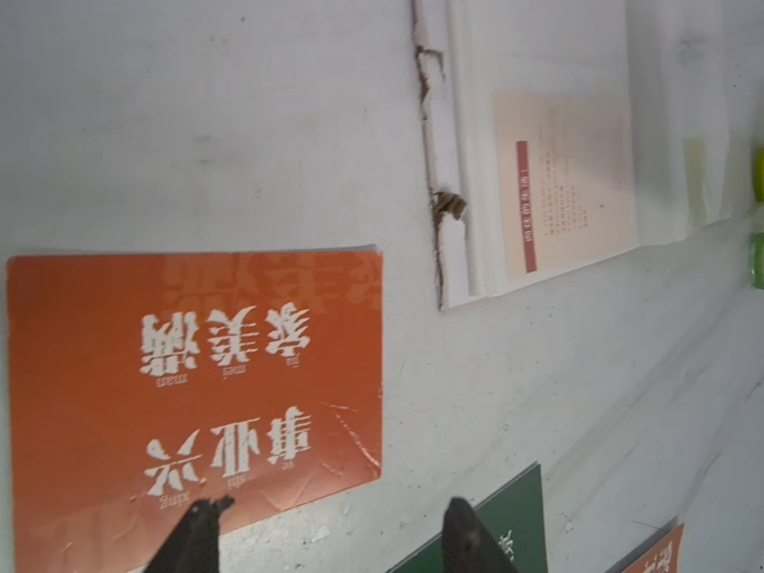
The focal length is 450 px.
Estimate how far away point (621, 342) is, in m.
0.338
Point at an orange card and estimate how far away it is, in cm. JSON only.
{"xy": [195, 369], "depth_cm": 16.5}
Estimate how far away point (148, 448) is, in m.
0.156
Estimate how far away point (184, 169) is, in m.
0.161
